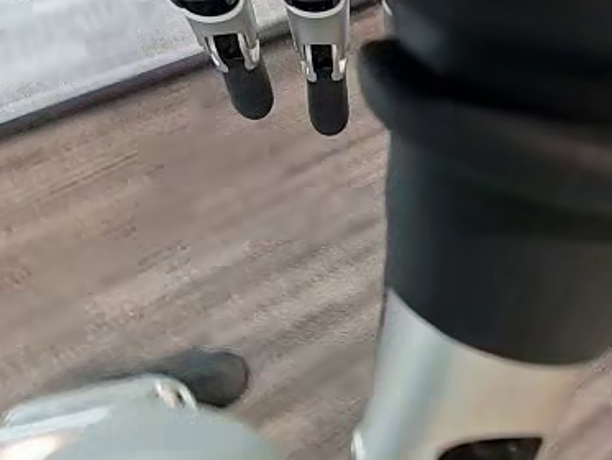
Give the depth of the spot at (227, 189) relative to the camera. Use inches. A rough figure will do. Leave out the unit.
=> 24
What's the z-distance of the spot at (397, 368) from the camera in inches? A rough figure will do. Leave out the unit.
=> 3
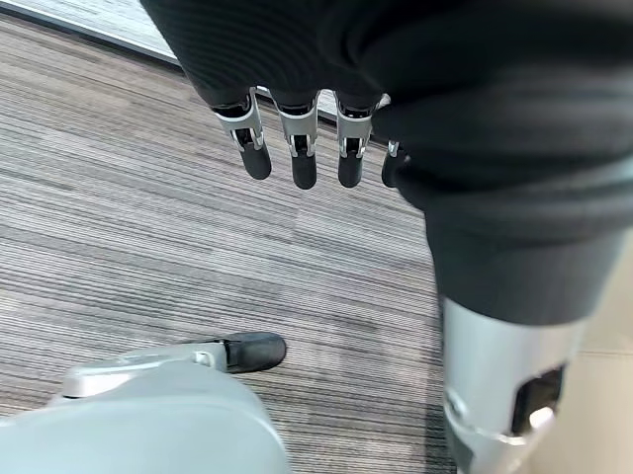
Give the depth of the spot at (565, 169) relative to the camera. Use inches. A rough figure will do. Leave out the unit.
=> 2
What's the z-distance of the spot at (288, 175) from the camera in inches? A rough figure will do. Leave out the unit.
=> 26
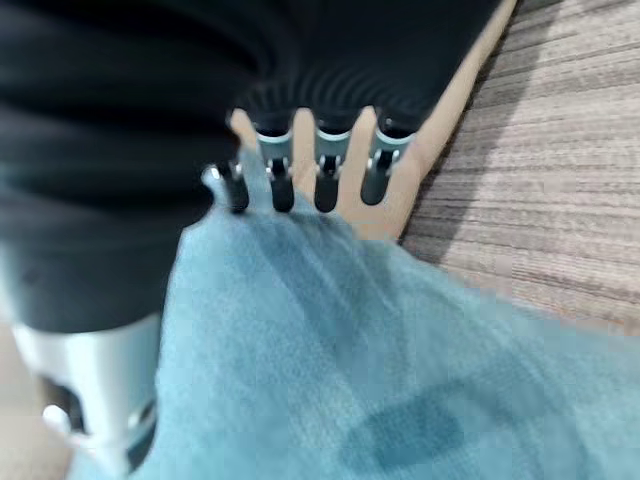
Give the depth of the spot at (391, 420) relative to the camera. Use inches. A rough figure will do. Leave out the unit.
=> 4
What's the z-distance of the spot at (486, 133) from the camera in inches? A rough figure will do. Leave out the unit.
=> 17
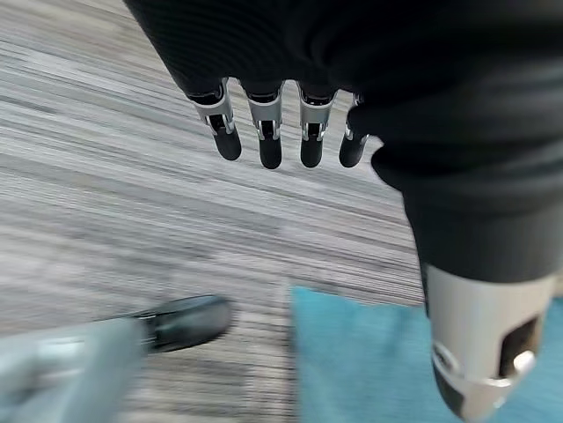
Give the depth of the spot at (502, 370) relative to the camera. Use inches. A rough figure will do. Leave out the unit.
=> 3
What's the z-distance of the spot at (318, 154) from the camera in inches? A rough figure will do. Leave out the unit.
=> 8
